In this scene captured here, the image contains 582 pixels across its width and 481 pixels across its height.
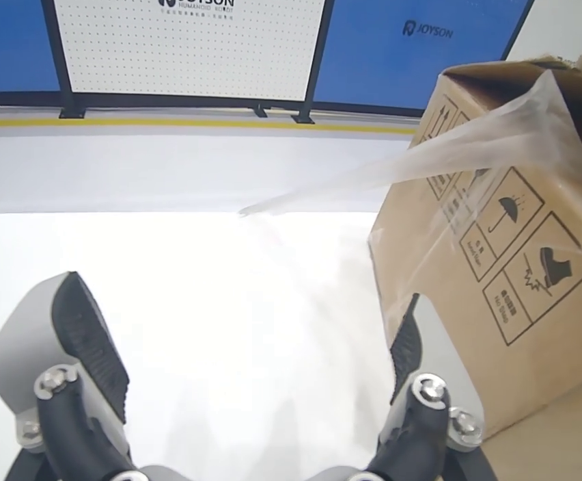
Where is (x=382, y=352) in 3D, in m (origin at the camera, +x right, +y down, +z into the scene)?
(0.070, 0.086, 0.253)

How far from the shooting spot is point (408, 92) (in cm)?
258.0

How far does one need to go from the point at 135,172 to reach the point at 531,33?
9.472ft

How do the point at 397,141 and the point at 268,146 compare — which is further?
the point at 397,141

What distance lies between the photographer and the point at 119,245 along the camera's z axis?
0.943 ft

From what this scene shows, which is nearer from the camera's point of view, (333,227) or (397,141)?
(333,227)

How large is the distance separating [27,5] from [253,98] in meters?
1.292

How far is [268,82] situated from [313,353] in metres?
2.241

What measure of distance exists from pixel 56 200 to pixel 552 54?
11.541ft

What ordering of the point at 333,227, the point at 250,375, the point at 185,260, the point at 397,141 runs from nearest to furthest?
the point at 250,375
the point at 185,260
the point at 333,227
the point at 397,141

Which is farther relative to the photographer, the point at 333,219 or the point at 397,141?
the point at 397,141

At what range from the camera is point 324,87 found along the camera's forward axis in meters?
2.353

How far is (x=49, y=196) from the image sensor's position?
1.273 m

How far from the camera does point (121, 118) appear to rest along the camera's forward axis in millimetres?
1931

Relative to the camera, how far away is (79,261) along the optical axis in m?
0.262

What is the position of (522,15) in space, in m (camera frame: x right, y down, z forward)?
(1.575, -1.536, 2.430)

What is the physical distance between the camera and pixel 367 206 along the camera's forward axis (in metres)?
1.666

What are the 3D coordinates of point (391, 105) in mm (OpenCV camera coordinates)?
(724, -981, 2608)

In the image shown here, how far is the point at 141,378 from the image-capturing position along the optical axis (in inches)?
7.76

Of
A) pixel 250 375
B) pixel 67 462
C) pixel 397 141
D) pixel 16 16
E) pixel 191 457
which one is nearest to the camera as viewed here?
pixel 67 462

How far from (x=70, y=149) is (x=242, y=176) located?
892mm

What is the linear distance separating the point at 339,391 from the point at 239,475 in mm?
88

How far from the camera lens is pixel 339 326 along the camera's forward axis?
26.6cm
